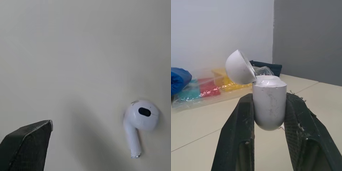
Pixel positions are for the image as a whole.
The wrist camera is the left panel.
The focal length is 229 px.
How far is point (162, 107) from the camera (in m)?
0.120
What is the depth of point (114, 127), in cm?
12.6
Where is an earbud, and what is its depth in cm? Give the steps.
Position in the image: (138, 120)
Opposite edges: (127, 143), (150, 101)
Apparent size = √((150 − 127)² + (143 − 101)²) = 48 px
True size ≈ 2.6 cm
Depth = focal length × true size ÷ apparent size = 229 × 2.6 ÷ 48 = 12.4 cm
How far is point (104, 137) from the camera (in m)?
0.128
